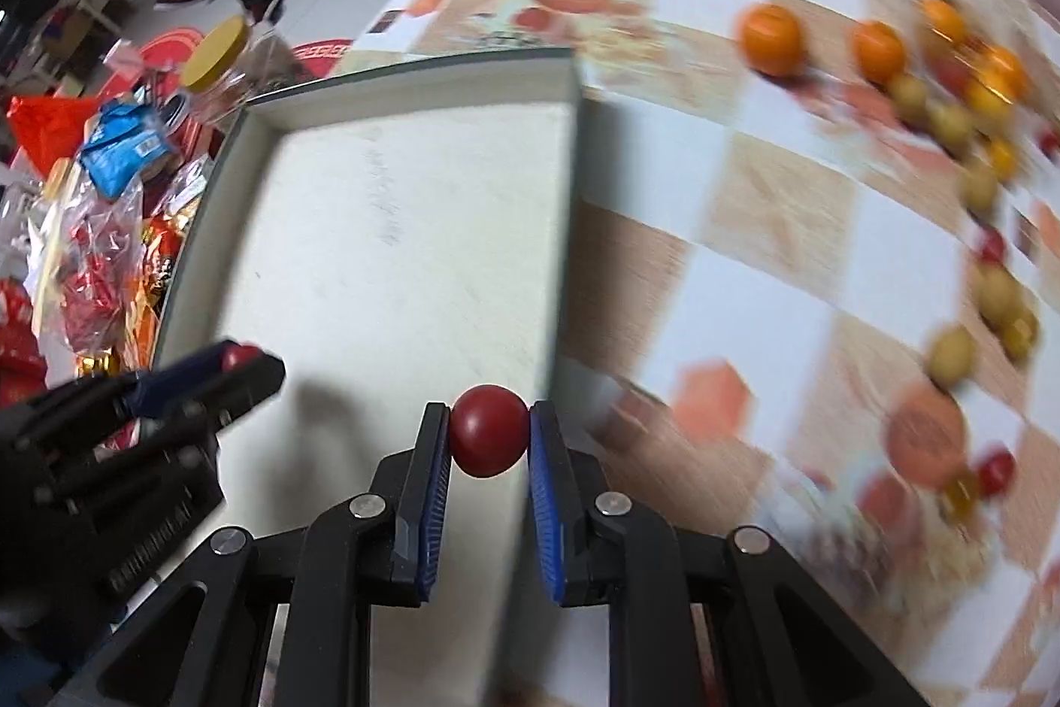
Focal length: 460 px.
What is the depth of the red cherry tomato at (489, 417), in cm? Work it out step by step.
Real size ≈ 2.3 cm
Opposite edges: (489, 385), (489, 476)
Size in the image = 476 - 385 = 91 px
Distance = focal length × real size / size in the image = 460 × 2.3 / 91 = 11.6 cm
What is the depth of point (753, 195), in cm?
16.8
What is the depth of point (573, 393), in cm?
17.1
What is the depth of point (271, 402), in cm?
20.7
